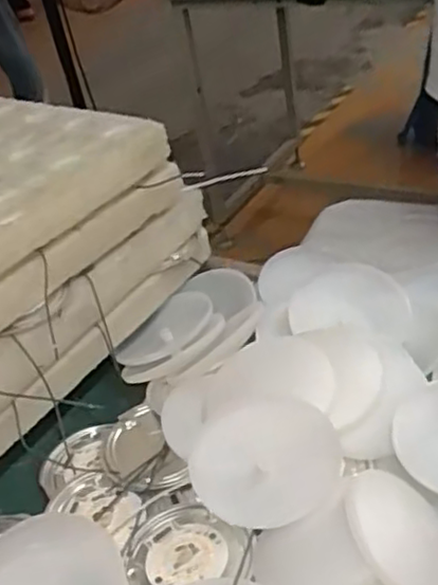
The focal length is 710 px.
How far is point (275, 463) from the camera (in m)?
0.51
